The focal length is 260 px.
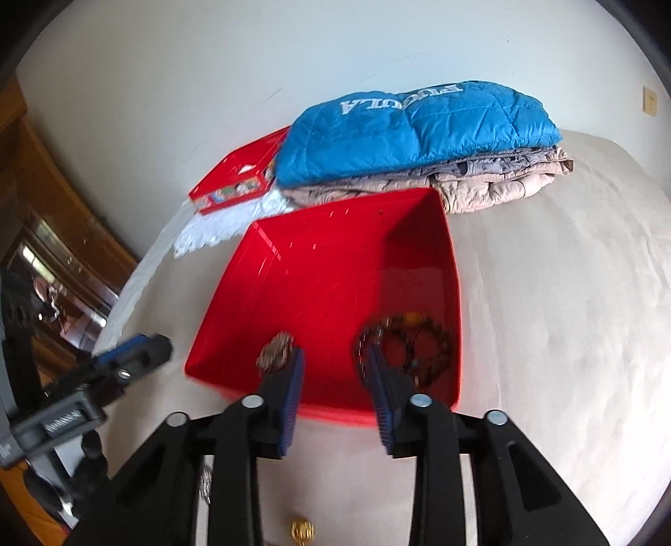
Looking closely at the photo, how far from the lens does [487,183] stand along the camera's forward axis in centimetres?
29.5

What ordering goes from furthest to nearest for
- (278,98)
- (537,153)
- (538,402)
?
(278,98) → (537,153) → (538,402)

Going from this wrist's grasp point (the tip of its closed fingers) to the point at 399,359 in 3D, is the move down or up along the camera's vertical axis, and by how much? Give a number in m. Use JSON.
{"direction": "down", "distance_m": 0.030}

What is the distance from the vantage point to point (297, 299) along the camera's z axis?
0.317 m

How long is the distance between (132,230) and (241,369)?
4.527ft

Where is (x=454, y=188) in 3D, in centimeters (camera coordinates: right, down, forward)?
(15.9, -13.1, 30.1)

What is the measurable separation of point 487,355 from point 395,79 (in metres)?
0.580

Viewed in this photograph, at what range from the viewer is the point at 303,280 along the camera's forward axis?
33.2 cm

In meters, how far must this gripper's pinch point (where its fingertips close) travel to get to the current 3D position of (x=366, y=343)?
0.122

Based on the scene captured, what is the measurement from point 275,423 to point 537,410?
0.698ft

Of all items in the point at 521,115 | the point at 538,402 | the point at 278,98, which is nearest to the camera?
the point at 538,402

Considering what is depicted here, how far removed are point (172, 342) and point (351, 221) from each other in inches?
13.38

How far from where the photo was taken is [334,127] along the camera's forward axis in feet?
1.197

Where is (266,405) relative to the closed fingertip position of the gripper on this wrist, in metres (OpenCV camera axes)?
(-0.023, 0.001, -0.057)

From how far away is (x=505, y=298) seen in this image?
21.9cm

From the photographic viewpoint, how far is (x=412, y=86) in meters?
0.436

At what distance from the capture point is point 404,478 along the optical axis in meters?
0.160

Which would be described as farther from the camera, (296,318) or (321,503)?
(296,318)

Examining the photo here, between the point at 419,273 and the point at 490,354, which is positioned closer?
the point at 490,354

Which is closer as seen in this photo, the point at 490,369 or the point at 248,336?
the point at 490,369

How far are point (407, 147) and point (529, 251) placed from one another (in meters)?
0.212

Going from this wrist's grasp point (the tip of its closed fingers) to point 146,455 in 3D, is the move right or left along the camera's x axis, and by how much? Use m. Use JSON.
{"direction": "left", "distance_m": 0.053}

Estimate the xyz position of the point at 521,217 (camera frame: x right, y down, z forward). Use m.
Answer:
(0.243, -0.090, 0.265)

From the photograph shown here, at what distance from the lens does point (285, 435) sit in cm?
6.7

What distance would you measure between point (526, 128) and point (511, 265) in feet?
0.658

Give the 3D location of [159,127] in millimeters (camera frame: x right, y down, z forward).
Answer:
(-599, -541, 596)

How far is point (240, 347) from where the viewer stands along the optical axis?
29.9cm
